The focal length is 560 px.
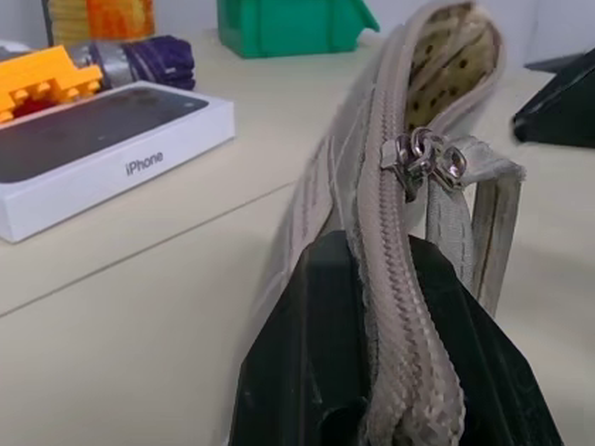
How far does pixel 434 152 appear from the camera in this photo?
0.087 meters

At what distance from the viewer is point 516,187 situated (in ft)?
0.322

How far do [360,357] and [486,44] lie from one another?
0.091 meters

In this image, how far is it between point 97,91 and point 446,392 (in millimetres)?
431

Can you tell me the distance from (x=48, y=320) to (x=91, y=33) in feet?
1.183

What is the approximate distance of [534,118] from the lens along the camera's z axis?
0.424 feet

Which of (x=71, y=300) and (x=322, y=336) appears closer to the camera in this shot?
(x=322, y=336)

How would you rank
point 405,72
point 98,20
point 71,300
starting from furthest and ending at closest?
1. point 98,20
2. point 71,300
3. point 405,72

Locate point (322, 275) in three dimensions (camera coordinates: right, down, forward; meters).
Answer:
(0.003, 0.007, 0.073)

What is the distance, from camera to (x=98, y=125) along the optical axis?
1.127 ft

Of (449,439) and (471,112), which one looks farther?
(471,112)

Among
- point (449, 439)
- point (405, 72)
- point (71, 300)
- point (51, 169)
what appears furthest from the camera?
point (51, 169)

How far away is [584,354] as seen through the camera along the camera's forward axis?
0.207 m

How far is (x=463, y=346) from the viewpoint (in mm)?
63

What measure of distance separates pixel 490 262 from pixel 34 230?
238mm

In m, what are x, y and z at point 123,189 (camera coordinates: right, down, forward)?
(-0.098, -0.020, 0.318)

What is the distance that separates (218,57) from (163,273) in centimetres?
41.0

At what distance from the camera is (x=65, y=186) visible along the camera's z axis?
0.288 meters

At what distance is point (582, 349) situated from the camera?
210 millimetres

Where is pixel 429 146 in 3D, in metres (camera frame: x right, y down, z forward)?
(0.021, -0.012, 0.087)

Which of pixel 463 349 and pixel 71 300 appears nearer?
pixel 463 349

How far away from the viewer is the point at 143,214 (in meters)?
0.300

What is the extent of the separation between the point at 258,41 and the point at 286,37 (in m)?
0.033
